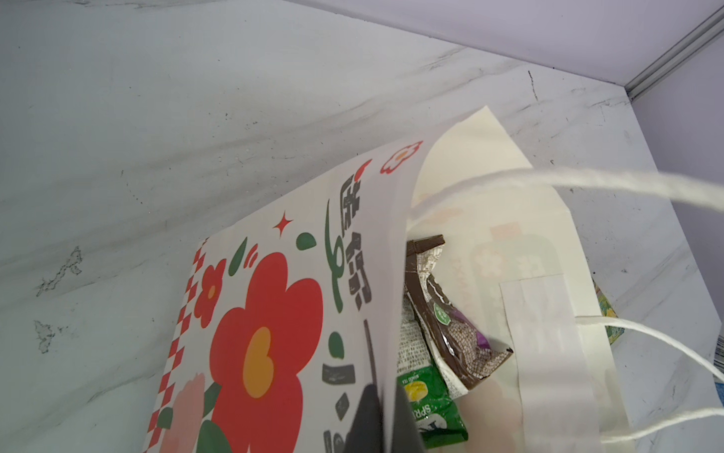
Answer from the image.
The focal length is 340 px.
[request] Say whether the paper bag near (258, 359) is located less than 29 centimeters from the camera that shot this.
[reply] Yes.
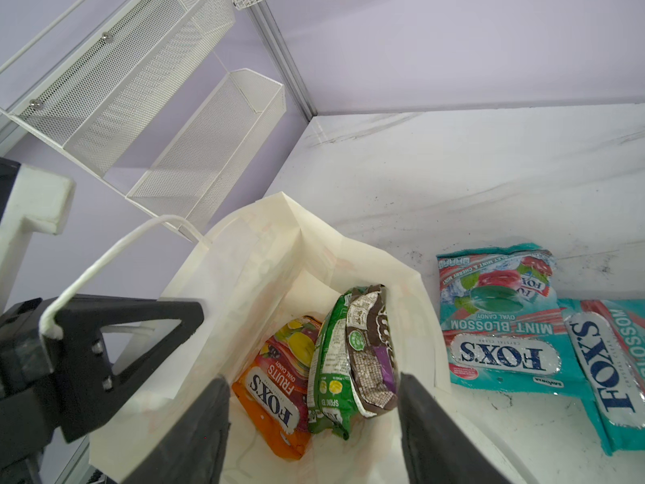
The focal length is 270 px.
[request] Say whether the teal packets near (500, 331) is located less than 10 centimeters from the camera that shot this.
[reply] No.
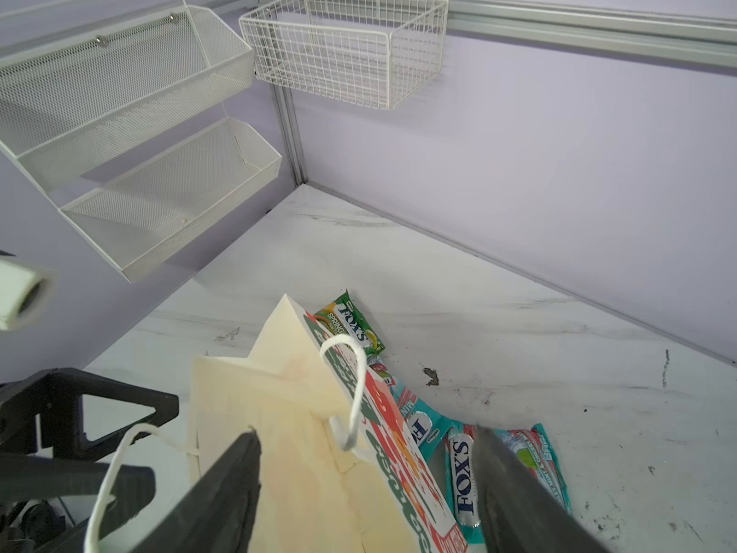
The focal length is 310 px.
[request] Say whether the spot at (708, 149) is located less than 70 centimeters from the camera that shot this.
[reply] Yes.
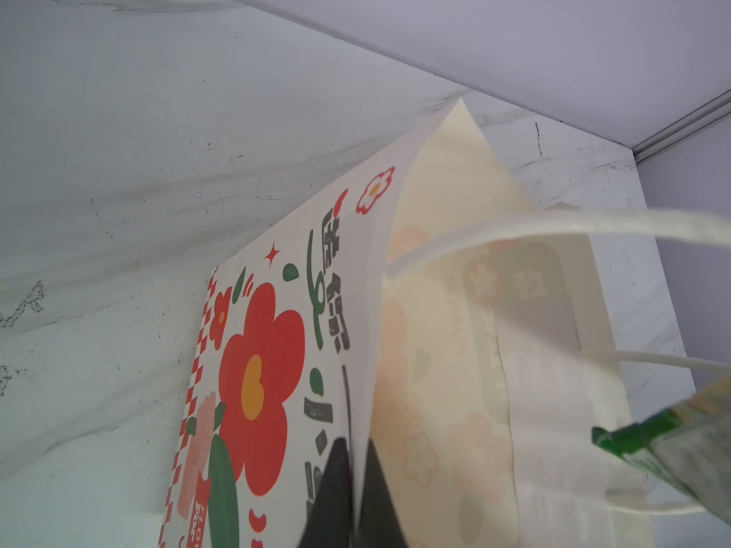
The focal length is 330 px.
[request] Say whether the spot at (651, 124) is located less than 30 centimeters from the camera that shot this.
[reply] No.
